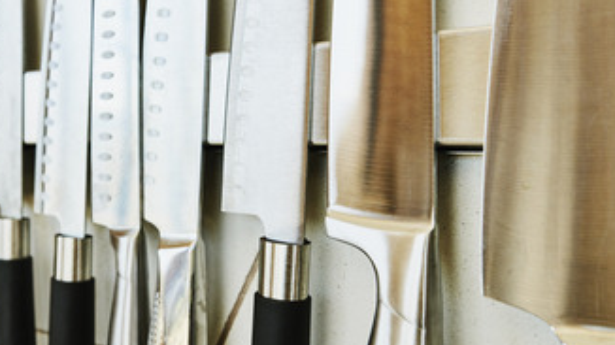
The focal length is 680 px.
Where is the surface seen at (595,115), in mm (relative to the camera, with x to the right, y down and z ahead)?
(111, -22, 277)

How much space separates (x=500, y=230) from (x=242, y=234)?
7.1 inches

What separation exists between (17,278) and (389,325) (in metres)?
0.29

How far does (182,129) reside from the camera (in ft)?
1.30

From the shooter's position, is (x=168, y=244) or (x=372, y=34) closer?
(x=372, y=34)

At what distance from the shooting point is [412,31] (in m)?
0.33

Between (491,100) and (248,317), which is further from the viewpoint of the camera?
(248,317)

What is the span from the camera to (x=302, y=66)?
1.15 feet

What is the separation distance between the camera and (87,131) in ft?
1.47

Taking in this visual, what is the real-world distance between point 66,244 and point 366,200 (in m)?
0.22

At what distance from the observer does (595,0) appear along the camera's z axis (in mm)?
278

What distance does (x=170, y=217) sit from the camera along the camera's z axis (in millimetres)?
400

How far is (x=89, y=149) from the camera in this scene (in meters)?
0.46

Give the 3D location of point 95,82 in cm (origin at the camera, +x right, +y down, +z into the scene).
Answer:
(-14, -6, 43)

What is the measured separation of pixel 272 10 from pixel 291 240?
122 millimetres

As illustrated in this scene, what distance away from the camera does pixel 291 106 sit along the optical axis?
35 cm

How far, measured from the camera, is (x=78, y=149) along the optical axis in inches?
17.4

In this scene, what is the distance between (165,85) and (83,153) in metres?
0.09

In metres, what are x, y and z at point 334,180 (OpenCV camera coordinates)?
(0.01, 0.00, 0.34)

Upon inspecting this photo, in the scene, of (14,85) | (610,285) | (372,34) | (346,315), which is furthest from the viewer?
(14,85)

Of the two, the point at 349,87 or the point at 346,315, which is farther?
the point at 346,315

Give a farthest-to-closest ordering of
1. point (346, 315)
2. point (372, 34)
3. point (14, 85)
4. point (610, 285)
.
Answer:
point (14, 85) → point (346, 315) → point (372, 34) → point (610, 285)

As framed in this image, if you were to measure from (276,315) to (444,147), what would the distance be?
0.39 feet
